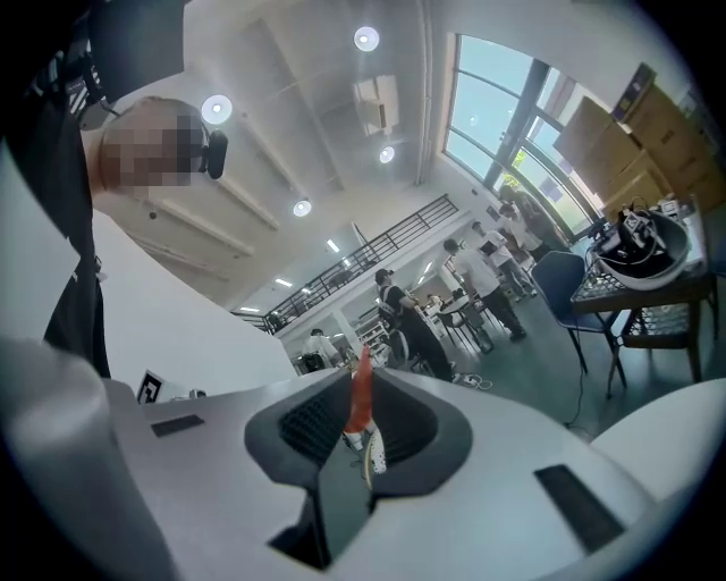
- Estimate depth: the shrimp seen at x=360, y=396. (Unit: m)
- around 0.10m
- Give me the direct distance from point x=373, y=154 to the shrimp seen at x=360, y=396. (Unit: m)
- around 5.79m
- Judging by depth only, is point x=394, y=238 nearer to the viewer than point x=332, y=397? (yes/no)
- no
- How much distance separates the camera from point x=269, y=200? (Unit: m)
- around 4.42m
